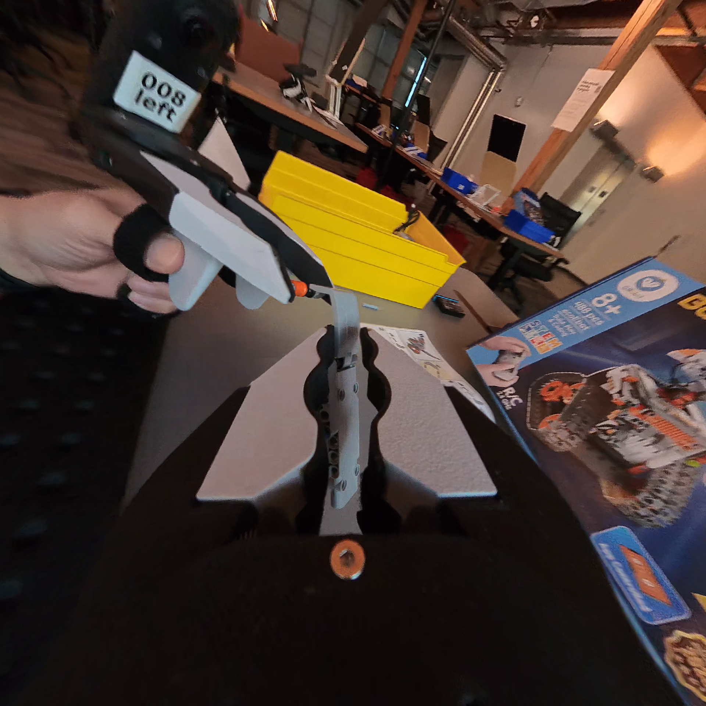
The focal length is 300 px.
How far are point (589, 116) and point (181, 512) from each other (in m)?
4.003

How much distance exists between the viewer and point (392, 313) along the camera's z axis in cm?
45.6

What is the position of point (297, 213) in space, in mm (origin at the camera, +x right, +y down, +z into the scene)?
(-66, -166, 353)

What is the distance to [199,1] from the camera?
14.8cm

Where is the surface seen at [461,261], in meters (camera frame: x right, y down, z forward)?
(0.163, -0.137, 0.443)

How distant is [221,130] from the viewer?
1.217m

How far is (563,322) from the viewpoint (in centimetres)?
34.3

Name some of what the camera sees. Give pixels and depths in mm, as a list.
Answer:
- grey block assembly (345, 405): 150 mm

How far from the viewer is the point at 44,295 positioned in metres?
0.214

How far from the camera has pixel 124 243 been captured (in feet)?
0.479

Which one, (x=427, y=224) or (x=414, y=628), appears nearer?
(x=414, y=628)

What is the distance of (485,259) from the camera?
3.499 metres

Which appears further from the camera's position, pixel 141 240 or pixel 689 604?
pixel 689 604

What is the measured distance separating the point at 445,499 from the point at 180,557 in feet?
0.172

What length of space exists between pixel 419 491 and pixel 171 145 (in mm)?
222

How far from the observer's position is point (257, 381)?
0.097 m

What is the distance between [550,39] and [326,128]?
622.8cm

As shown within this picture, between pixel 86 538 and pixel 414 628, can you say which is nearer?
pixel 414 628
